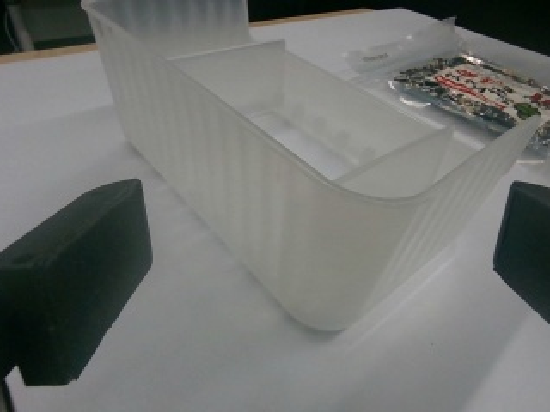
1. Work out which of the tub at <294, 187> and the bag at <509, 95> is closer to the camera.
Between the bag at <509, 95> and the tub at <294, 187>, the nearer to the camera turns out to be the tub.
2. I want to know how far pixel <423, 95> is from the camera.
From the lens, pixel <423, 95> is about 36.3 centimetres away.
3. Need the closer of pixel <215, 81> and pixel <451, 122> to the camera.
Of pixel <215, 81> and pixel <451, 122>, the camera is closer to pixel <215, 81>.
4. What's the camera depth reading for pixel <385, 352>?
The image puts pixel <385, 352> at a depth of 16.8 centimetres.
